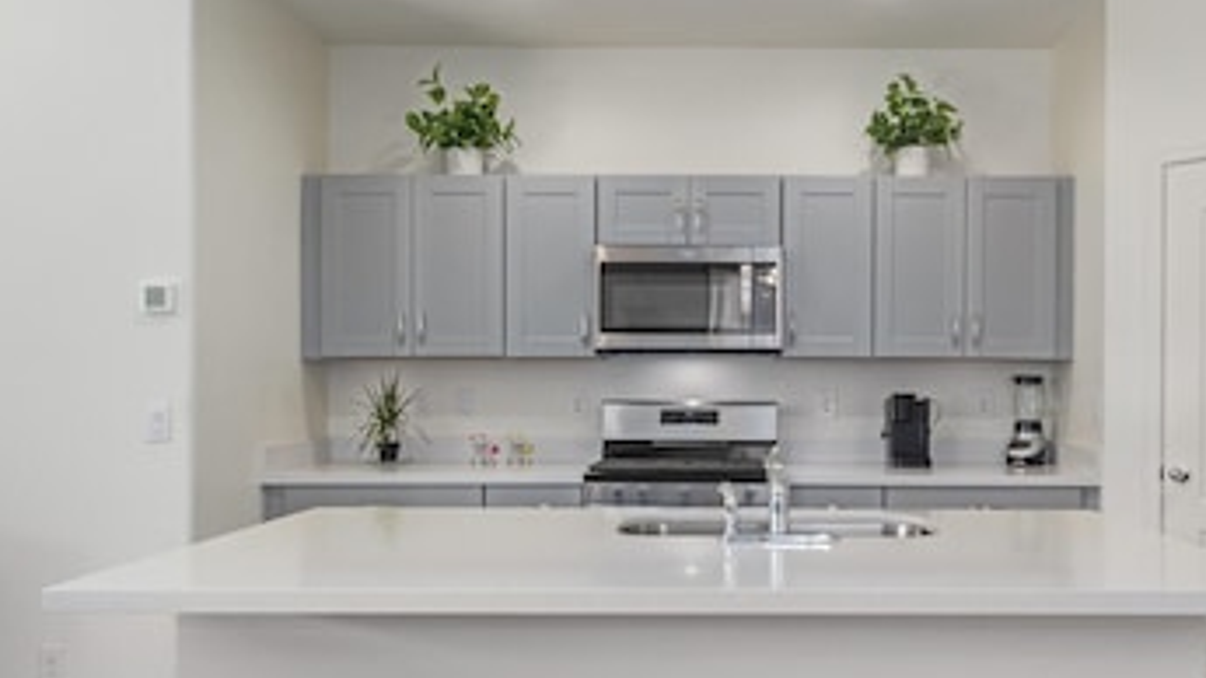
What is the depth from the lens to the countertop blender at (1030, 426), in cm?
503.5
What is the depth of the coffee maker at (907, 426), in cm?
499.2
